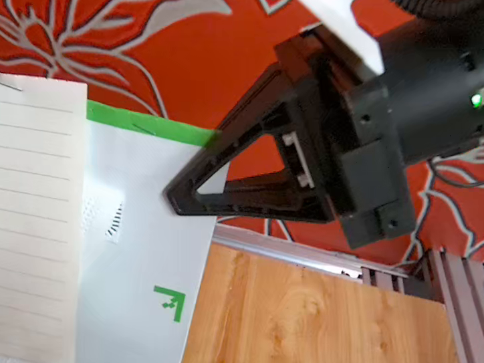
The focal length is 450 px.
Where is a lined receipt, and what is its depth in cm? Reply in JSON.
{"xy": [14, 132], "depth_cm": 21.9}
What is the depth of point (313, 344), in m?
0.48
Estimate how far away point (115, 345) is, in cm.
28.8
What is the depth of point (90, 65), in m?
0.52
